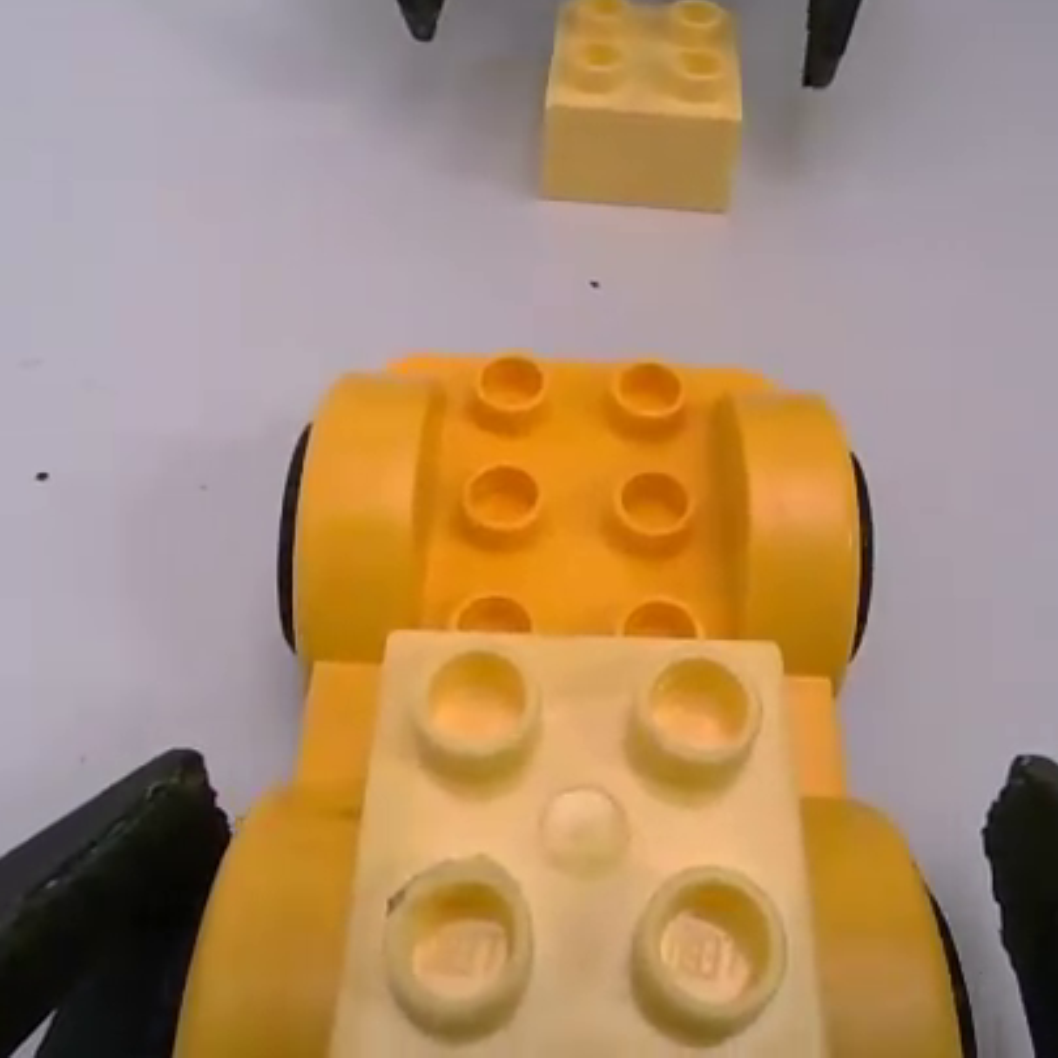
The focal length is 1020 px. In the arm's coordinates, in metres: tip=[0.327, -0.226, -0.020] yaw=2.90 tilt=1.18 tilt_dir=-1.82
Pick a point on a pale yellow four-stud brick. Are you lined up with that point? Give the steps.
Pale yellow four-stud brick: pixel (581, 837)
Going straight down, the gripper lands at: (602, 811)
Error right in the image ≈ -0.002 m
Error up in the image ≈ -0.010 m
Image right, in the arm's axes = (cos(yaw), sin(yaw)) = (cos(2.90), sin(2.90)) = (-0.971, 0.239)
Image up, in the arm's axes = (-sin(yaw), cos(yaw)) = (-0.239, -0.971)
Move = error right × image right + error up × image up = -0.002 × (-0.971, 0.239) + (-0.010) × (-0.239, -0.971) = (0.004, 0.009) m
Target = tip + move = (0.327, -0.226) + (0.004, 0.009) = (0.331, -0.217) m
Length of the move = √(0.004² + 0.009²) = 0.010 m
Lined up (within 0.02 m)? 0.010 < 0.02, so yes
